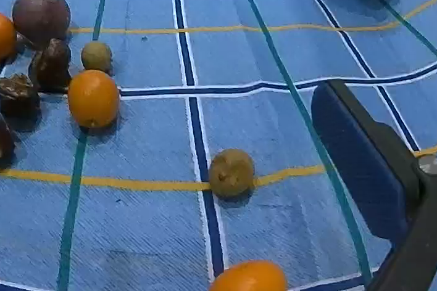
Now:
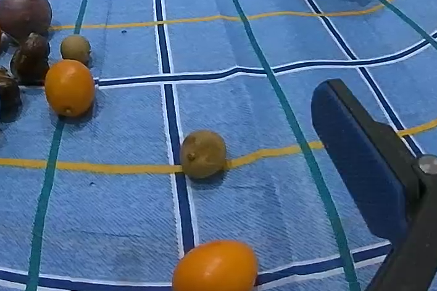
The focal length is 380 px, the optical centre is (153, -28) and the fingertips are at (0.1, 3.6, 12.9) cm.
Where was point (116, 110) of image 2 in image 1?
[140, 123]
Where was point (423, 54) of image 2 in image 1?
out of view
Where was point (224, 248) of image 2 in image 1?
[257, 269]
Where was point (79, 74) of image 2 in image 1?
[103, 86]
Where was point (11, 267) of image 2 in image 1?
[38, 287]
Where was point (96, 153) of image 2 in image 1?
[122, 168]
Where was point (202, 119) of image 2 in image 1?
[227, 135]
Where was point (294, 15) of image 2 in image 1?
[314, 29]
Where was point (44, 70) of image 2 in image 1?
[65, 78]
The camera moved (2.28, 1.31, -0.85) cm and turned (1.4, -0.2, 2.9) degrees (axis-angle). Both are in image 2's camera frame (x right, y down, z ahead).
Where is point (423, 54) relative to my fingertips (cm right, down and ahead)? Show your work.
Match in image 1: out of view, so can't triangulate
Depth by eye ~ 25.3 cm
Right of the camera ~ 22.5 cm
Down from the camera ~ 6.9 cm
From the fingertips = (right, down, depth) - fingertips = (22.5, 6.9, 25.3) - (0.1, 3.6, 12.9) = (22.4, 3.3, 12.4) cm
Is that point where the fingertips would close? no
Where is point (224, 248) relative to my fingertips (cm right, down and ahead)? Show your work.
Match in image 1: (257, 269)
Lens distortion: too large to triangulate
Depth by eye ~ 12.9 cm
Right of the camera ~ 3.0 cm
Down from the camera ~ 11.9 cm
From the fingertips = (right, down, depth) - fingertips = (3.0, 11.9, 12.9) - (0.1, 3.6, 12.9) = (2.9, 8.3, 0.0) cm
Is that point where the fingertips would close? no
